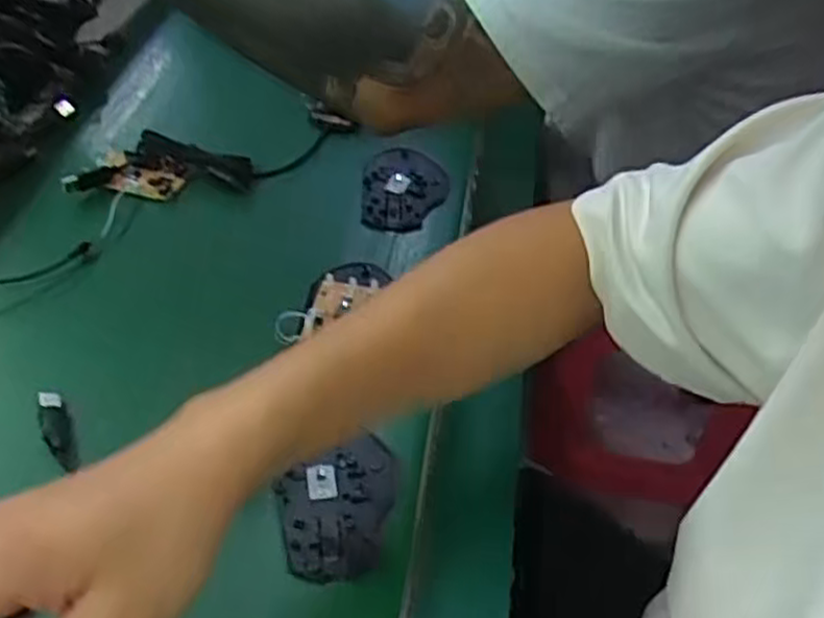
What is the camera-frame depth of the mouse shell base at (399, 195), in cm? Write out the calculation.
Edges: (361, 189), (450, 189)
Real size across the line of sight ≈ 7.7 cm
Apparent size = 450 - 361 = 89 px
Focal length ≈ 790 px
Distance = focal length × real size / apparent size = 790 × 7.7 / 89 = 68.3 cm
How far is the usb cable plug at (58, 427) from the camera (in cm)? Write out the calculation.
Edges: (50, 391), (67, 472)
Real size across the line of sight ≈ 5.2 cm
Apparent size = √((67 - 50)² + (472 - 391)²) = 83 px
Distance = focal length × real size / apparent size = 790 × 5.2 / 83 = 49.5 cm
